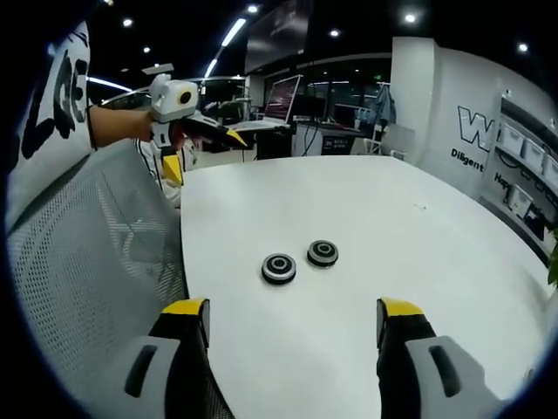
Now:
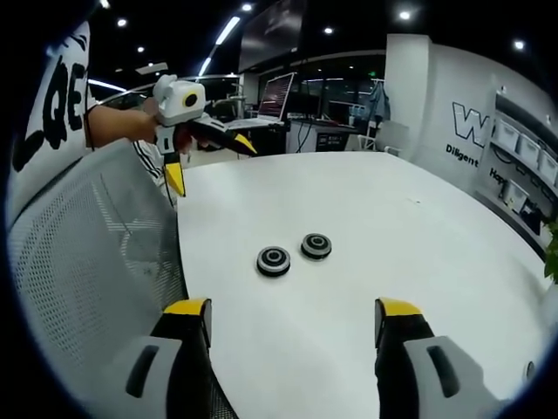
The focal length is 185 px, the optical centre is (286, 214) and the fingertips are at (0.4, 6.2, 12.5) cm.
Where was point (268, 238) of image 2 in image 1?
[272, 244]
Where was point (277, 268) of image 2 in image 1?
[282, 276]
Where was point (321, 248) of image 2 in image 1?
[327, 255]
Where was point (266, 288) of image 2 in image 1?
[270, 295]
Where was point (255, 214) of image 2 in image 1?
[259, 218]
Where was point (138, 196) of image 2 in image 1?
[141, 197]
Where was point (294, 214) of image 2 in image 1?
[299, 219]
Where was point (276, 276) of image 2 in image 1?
[281, 284]
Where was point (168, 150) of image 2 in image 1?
[165, 144]
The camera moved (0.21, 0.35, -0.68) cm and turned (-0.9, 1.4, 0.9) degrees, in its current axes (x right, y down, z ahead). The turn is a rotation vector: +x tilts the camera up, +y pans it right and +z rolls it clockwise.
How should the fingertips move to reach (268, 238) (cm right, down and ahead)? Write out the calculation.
In image 1: (272, 244)
Lens distortion: small
With the camera's turn undone = (272, 244) rotated by (0.9, -1.4, -0.9) degrees = (268, 241)
Shift in y = 241 - 238 = 3 px, too small to triangulate
Depth by eye ~ 28.6 cm
Right of the camera = (x - centre x) * depth / focal length = (268 - 286) * 28.6 / 185 = -2.8 cm
Down from the camera = (y - centre y) * depth / focal length = (238 - 214) * 28.6 / 185 = 3.7 cm
From the fingertips = (right, down, depth) - fingertips = (-2.8, 3.7, 28.6) - (0.4, 6.2, 12.5) = (-3.2, -2.5, 16.1) cm
Is that point where the fingertips would close? no
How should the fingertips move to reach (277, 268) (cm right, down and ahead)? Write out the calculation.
In image 1: (282, 276)
Lens distortion: small
With the camera's turn undone = (282, 276) rotated by (0.9, -1.4, -0.9) degrees = (278, 273)
Shift in y = 273 - 268 = 5 px, too small to triangulate
Depth by eye ~ 21.5 cm
Right of the camera ~ -1.0 cm
Down from the camera ~ 6.5 cm
From the fingertips = (right, down, depth) - fingertips = (-1.0, 6.5, 21.5) - (0.4, 6.2, 12.5) = (-1.4, 0.3, 9.0) cm
Is that point where the fingertips would close? no
